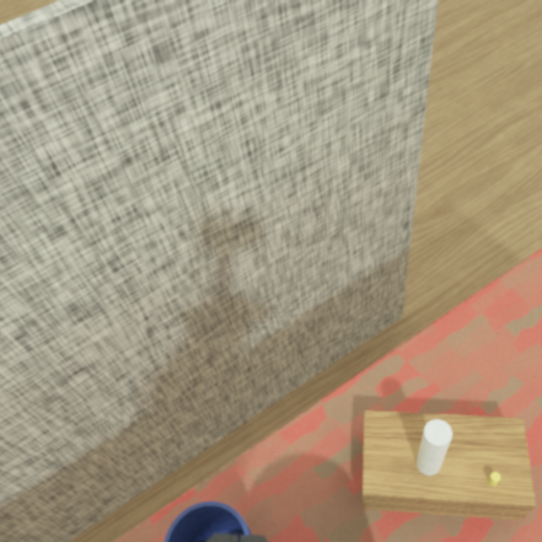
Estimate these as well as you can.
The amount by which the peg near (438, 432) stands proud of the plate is 0.053 m.
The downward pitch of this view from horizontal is 52°.
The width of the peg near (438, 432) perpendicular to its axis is 0.015 m.
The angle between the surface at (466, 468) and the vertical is 90°.
